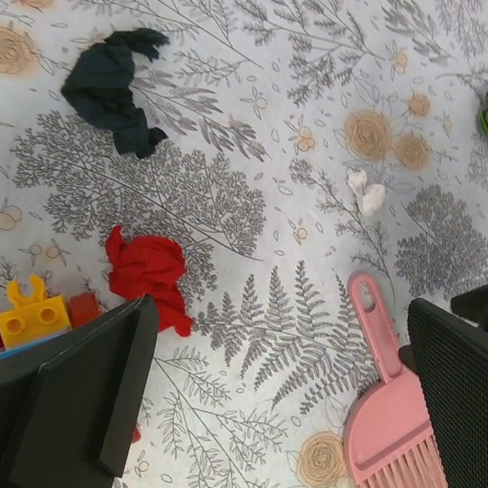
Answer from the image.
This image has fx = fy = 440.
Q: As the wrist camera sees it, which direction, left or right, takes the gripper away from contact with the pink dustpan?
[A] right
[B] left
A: B
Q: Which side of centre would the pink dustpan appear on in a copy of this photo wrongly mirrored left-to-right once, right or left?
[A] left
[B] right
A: A
